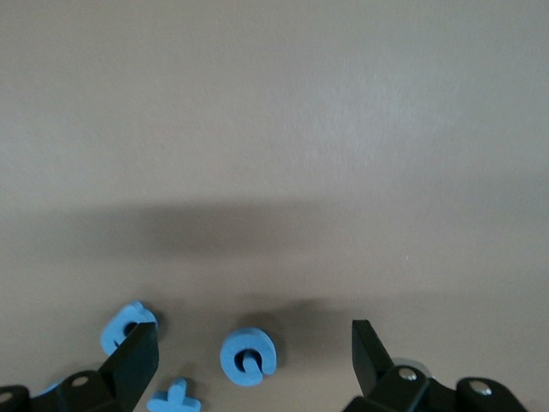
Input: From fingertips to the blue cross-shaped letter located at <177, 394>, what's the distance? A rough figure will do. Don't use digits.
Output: seven centimetres
